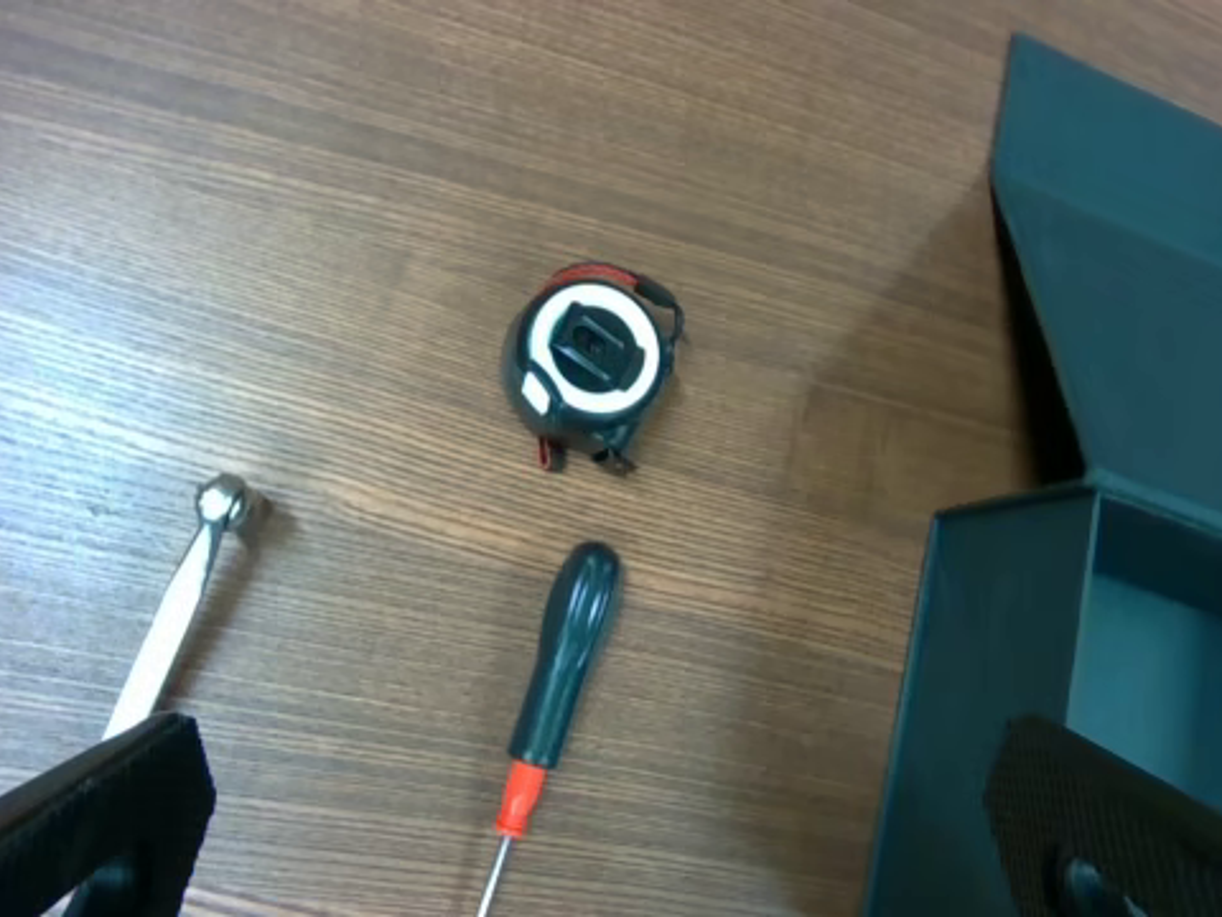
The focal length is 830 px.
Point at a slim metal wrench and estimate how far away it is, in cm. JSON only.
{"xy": [227, 500], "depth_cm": 24.4}
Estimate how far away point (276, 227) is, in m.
0.29
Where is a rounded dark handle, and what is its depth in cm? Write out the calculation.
Pixel: (584, 599)
Endpoints: (521, 760), (604, 546)
Size in pixels = √((604 - 521)² + (760 - 546)²) = 230 px
Physical size ≈ 7.5 cm
Distance from the camera = focal length · physical size / size in pixels = 830 · 7.5 / 230 = 27.1 cm
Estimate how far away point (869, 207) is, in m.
0.36
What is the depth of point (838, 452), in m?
0.33
